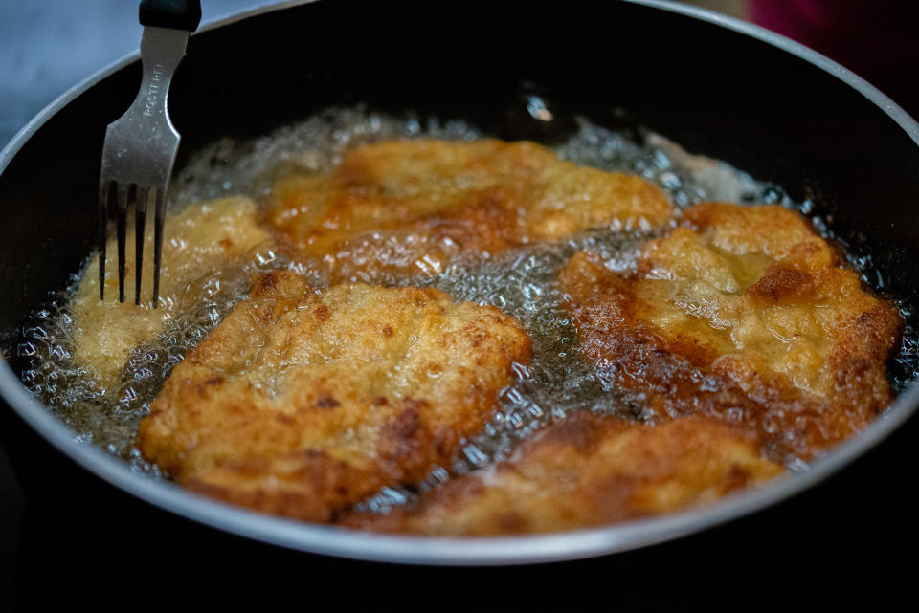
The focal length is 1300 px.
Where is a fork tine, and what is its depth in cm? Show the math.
Pixel: (102, 225)
Endpoints: (100, 299), (106, 183)
Span in pixels = sqrt((106 - 100)^2 + (299 - 183)^2) = 116 px
Actual span ≈ 4.2 cm
Distance from the camera = focal length * actual span / span in pixels = 1300 * 4.2 / 116 = 47.1 cm
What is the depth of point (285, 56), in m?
0.590
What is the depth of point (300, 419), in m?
0.431
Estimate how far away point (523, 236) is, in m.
0.543
